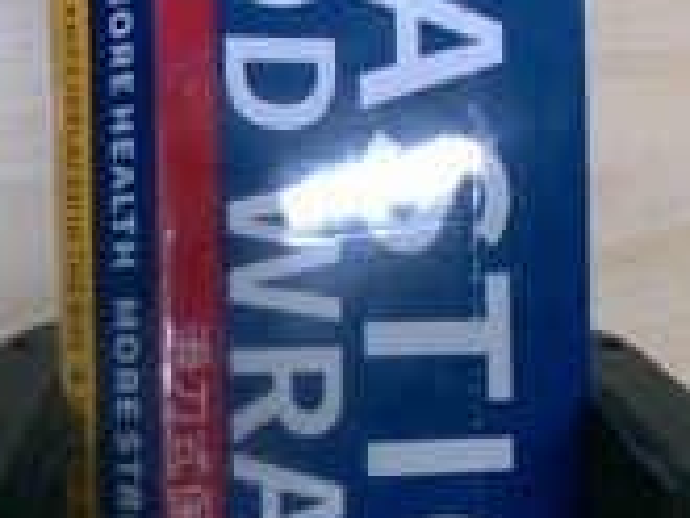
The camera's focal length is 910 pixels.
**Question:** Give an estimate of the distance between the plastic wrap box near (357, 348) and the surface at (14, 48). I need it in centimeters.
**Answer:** 14.5

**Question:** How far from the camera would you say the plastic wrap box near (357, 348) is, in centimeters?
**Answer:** 8.1

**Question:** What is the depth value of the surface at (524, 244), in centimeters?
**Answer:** 8.7

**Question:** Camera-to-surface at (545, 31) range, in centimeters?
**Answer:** 9.0

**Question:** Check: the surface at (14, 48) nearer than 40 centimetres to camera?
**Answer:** Yes.

